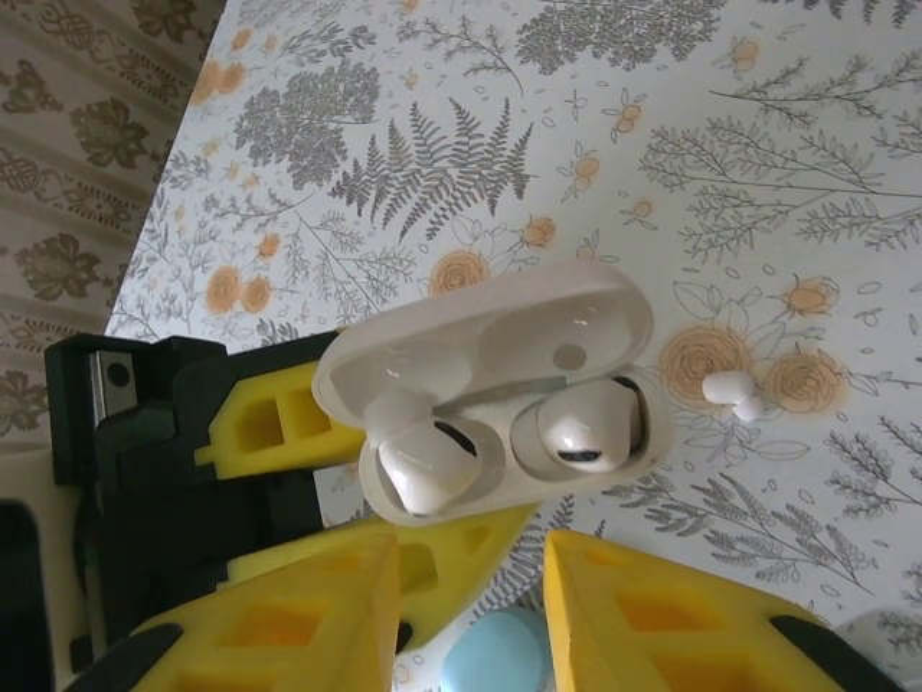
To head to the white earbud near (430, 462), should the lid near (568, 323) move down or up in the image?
down
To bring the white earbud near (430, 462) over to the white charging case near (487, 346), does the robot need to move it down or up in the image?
up
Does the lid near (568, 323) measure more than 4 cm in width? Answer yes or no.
no
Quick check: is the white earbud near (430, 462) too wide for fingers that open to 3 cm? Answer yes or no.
no
